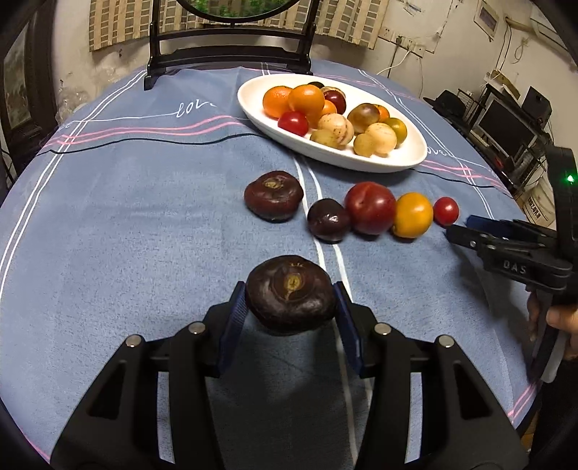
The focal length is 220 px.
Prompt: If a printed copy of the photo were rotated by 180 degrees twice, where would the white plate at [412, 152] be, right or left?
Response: right

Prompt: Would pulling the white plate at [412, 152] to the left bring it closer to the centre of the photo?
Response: yes

